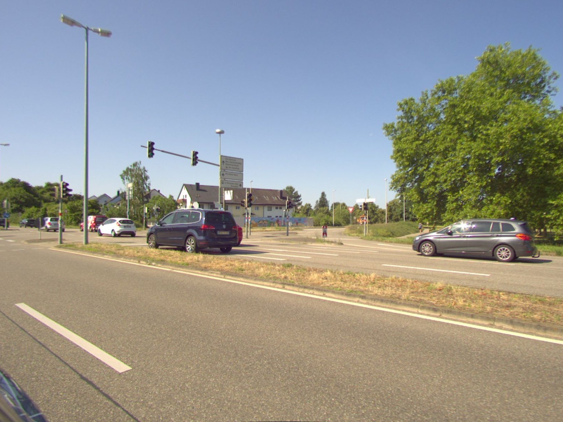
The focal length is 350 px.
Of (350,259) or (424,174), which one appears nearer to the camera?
(350,259)

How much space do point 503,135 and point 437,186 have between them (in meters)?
6.02

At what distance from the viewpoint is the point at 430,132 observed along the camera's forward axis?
97.4 feet

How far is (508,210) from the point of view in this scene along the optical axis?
81.3ft

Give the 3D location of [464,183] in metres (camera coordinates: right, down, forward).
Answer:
(14.73, -2.15, 28.09)

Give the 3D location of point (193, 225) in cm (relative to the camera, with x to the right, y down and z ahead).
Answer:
(-332, 52, 1328)

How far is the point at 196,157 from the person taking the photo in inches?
1107

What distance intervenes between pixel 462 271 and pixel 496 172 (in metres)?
22.6

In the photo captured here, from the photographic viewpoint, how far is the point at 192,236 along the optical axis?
13.7 m

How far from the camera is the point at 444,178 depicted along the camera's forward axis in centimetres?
2767

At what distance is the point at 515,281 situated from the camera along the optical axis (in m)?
7.77

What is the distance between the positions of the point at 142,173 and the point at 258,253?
6360 centimetres

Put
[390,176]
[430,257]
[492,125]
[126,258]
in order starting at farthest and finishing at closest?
1. [390,176]
2. [492,125]
3. [430,257]
4. [126,258]

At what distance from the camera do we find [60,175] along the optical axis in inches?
748

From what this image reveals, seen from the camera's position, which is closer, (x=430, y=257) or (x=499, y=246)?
(x=499, y=246)

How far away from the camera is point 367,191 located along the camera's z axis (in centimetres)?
3590

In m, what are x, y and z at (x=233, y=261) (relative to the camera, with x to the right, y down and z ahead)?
(-1.40, 1.43, 10.16)

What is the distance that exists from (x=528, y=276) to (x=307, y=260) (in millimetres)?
6115

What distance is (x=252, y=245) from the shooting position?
66.4 ft

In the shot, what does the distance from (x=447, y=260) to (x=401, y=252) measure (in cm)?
422

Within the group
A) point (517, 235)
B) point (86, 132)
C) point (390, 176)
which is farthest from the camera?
point (390, 176)

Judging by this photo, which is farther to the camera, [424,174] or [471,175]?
[424,174]

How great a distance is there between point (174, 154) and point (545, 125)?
2751 cm
